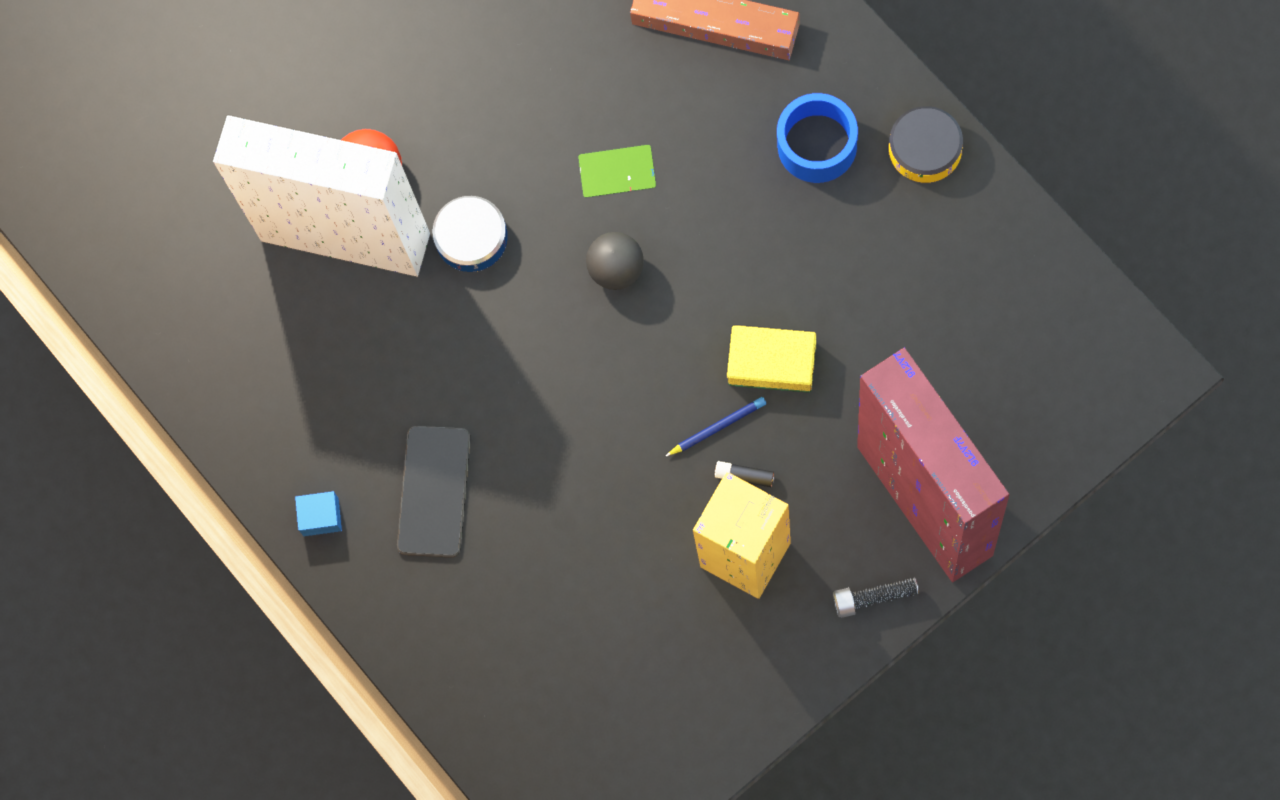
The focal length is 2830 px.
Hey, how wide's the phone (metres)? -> 0.07 m
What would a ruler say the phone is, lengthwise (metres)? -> 0.15 m
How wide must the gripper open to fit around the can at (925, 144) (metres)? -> 0.08 m
